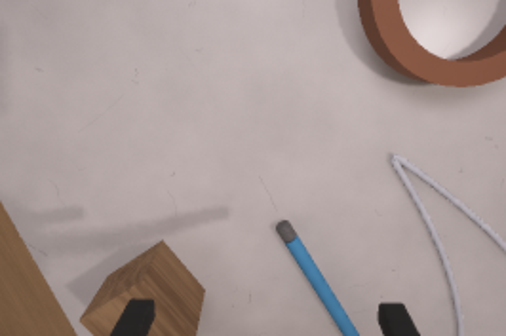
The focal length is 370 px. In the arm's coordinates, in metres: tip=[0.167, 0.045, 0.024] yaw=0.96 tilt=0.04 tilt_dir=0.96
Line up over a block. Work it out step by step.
Block: at (168, 295)
Where the gripper would land: (260, 190)
Error right in the picture ≈ -0.051 m
Error up in the picture ≈ -0.048 m
Picture right, in the arm's axes = (cos(yaw), sin(yaw)) = (cos(0.96), sin(0.96)) = (0.574, 0.819)
Picture up, in the arm's axes = (-sin(yaw), cos(yaw)) = (-0.819, 0.574)
Move = error right × picture right + error up × picture up = -0.051 × (0.574, 0.819) + (-0.048) × (-0.819, 0.574) = (0.010, -0.069) m
Goal = tip + move = (0.167, 0.045) + (0.010, -0.069) = (0.177, -0.024) m
Distance to move = √(0.010² + (-0.069)²) = 0.070 m
Lined up already (within 0.02 m)? 0.070 ≥ 0.02, so no
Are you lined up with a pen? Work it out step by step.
Pen: at (318, 283)
Where the gripper would land: (260, 190)
Error right in the picture ≈ 0.037 m
Error up in the picture ≈ -0.060 m
Picture right, in the arm's axes = (cos(yaw), sin(yaw)) = (cos(0.96), sin(0.96)) = (0.574, 0.819)
Picture up, in the arm's axes = (-sin(yaw), cos(yaw)) = (-0.819, 0.574)
Move = error right × picture right + error up × picture up = 0.037 × (0.574, 0.819) + (-0.060) × (-0.819, 0.574) = (0.070, -0.004) m
Goal = tip + move = (0.167, 0.045) + (0.070, -0.004) = (0.237, 0.041) m
Distance to move = √(0.070² + (-0.004)²) = 0.070 m
Lined up (within 0.02 m)? 0.070 ≥ 0.02, so no
